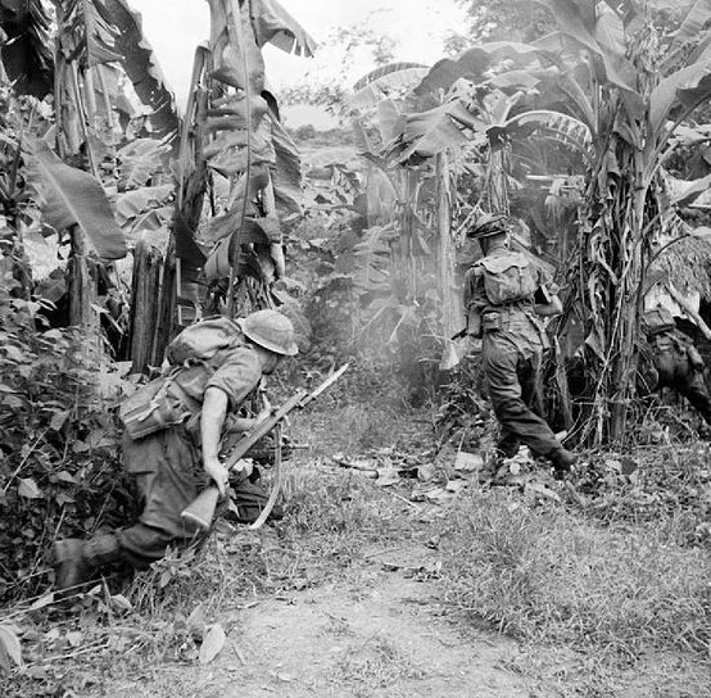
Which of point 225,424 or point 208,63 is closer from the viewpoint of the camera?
point 225,424

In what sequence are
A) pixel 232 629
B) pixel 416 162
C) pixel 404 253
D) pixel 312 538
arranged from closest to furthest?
pixel 232 629
pixel 312 538
pixel 416 162
pixel 404 253

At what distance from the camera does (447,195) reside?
29.1 feet

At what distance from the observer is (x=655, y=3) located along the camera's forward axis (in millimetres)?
6868

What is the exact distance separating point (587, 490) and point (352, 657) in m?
2.75

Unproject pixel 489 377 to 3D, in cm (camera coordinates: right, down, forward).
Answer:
(106, 23, 653)

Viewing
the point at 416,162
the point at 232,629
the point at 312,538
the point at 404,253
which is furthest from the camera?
the point at 404,253

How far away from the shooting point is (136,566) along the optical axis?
4.23 metres

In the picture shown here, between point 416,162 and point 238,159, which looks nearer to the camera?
point 238,159

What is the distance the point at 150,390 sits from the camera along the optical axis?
4.36 meters

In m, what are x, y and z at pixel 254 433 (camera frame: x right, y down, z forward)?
(-0.54, 0.45, 4.45)

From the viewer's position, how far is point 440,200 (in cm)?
881

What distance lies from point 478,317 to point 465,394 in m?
1.77

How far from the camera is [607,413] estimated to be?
6934 mm

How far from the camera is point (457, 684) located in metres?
3.69

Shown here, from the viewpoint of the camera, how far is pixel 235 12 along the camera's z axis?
5397 millimetres

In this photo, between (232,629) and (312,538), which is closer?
(232,629)

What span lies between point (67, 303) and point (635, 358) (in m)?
4.56

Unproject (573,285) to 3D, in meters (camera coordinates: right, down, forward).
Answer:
(1.87, -0.55, 7.13)

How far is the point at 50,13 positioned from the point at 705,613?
6377 mm

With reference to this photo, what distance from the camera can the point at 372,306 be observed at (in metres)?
9.91

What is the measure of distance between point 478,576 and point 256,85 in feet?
10.7

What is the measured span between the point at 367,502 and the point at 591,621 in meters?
2.19
